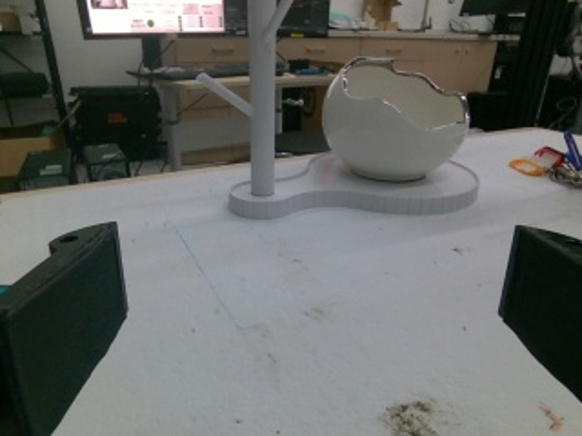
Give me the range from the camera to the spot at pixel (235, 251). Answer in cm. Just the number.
27.8

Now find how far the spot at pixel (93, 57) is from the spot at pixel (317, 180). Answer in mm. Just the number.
2999

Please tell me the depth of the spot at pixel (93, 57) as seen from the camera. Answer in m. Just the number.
2.755

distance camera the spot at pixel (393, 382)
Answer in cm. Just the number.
17.5

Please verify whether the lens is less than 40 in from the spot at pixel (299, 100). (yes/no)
No

